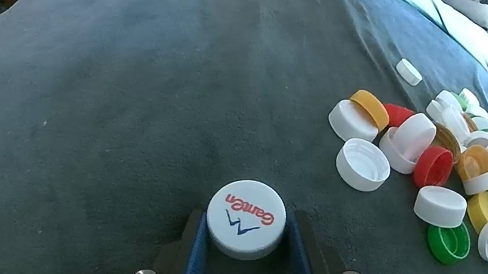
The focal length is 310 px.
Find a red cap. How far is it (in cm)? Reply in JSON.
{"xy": [433, 167], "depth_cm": 15.8}
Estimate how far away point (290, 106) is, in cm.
17.7
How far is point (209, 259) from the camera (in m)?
0.106
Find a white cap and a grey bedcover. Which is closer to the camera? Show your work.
White cap: pixel (245, 217), depth ≈ 11.2 cm
Grey bedcover: pixel (187, 57), depth ≈ 17.9 cm
Compare the depths: 11.2 < 17.9
Closer: white cap
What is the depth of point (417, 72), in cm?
27.4
